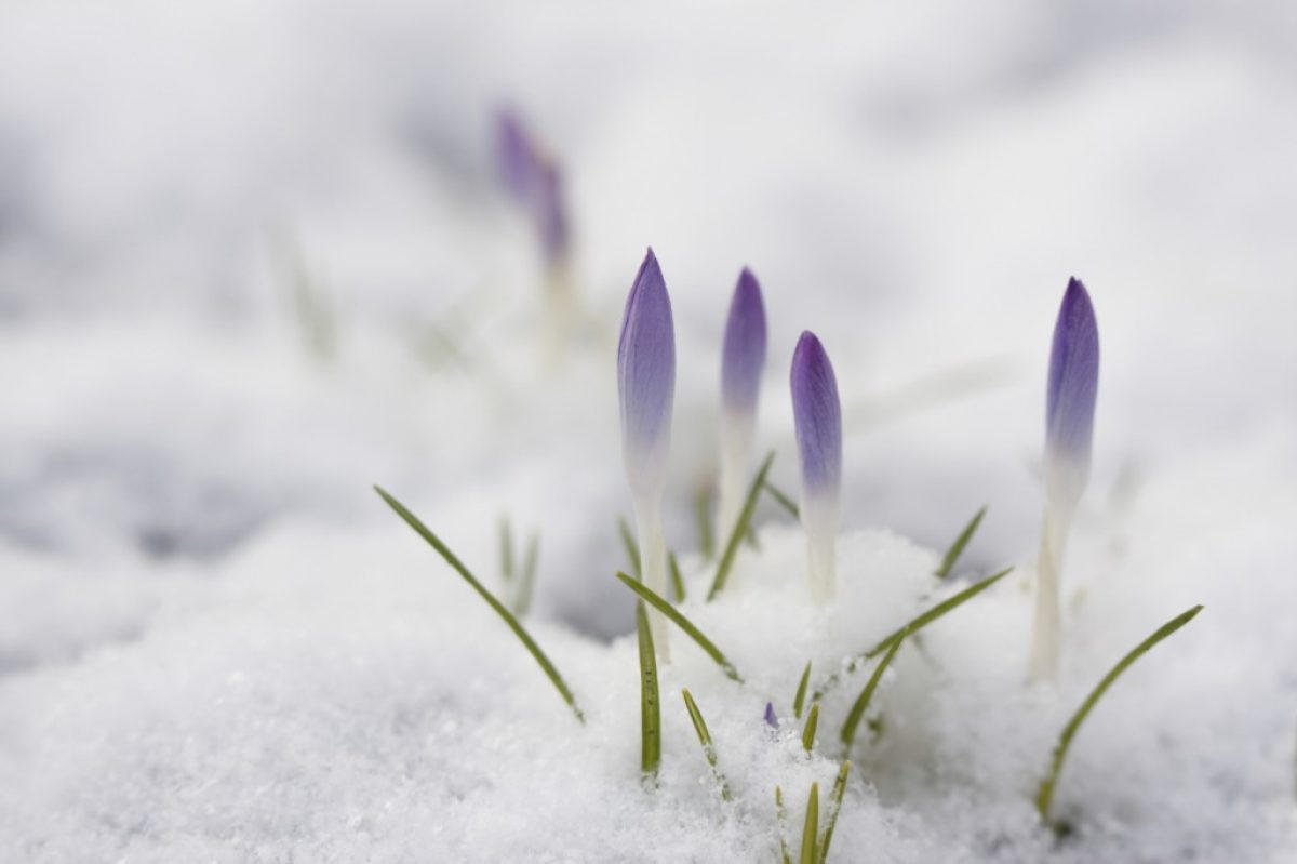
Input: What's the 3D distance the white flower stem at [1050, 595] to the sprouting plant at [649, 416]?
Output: About 7.5 cm, straight-line.
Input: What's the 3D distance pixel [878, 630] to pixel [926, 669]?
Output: About 1.9 cm, straight-line.
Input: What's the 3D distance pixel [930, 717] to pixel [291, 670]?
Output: About 10.5 cm, straight-line.
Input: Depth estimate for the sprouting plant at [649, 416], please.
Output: The sprouting plant at [649, 416] sits about 27.7 cm away.
